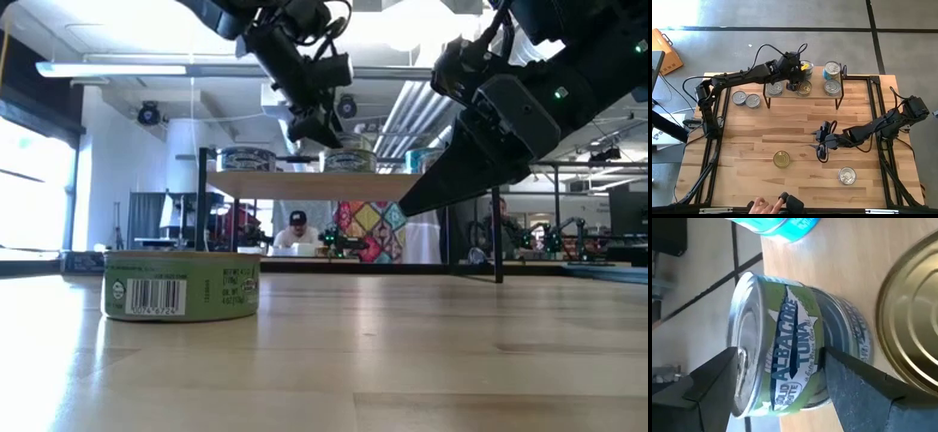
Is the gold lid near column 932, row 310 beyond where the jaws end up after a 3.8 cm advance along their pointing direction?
Nope.
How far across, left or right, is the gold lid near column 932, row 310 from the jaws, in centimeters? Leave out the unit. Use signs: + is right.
+8.4
